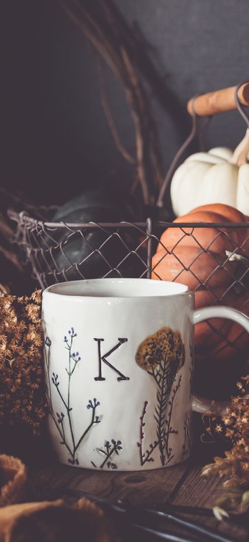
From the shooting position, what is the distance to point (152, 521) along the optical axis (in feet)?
1.61

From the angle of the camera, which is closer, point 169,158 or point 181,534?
point 181,534

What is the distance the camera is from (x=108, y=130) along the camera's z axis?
3.98 ft

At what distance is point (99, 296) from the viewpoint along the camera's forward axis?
2.10 ft

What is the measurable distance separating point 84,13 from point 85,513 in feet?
3.00

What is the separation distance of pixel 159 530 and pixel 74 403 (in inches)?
5.2

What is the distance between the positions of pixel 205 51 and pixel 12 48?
1.10 ft

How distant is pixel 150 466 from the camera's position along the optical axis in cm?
57

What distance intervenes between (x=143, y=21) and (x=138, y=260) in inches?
23.2

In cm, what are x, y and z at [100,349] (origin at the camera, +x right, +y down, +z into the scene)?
(-2, 6, 55)

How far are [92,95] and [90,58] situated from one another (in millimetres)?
65

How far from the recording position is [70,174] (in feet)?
3.98

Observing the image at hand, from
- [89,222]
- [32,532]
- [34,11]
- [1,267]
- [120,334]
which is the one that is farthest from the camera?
[34,11]

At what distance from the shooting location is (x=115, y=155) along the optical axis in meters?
1.22

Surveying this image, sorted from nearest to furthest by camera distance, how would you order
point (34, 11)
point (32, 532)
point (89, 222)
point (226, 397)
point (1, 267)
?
point (32, 532)
point (226, 397)
point (89, 222)
point (1, 267)
point (34, 11)

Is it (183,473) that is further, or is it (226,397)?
(226,397)

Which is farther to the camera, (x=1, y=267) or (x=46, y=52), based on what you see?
(x=46, y=52)

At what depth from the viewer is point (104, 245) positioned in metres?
0.77

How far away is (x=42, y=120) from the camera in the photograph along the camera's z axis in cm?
121

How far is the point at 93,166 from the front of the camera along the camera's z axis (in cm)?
122

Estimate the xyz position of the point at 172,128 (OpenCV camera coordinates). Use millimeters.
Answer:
(83, -245, 1205)

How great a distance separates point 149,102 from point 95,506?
34.1 inches

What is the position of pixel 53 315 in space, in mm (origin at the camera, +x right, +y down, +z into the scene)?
(-57, 36, 570)
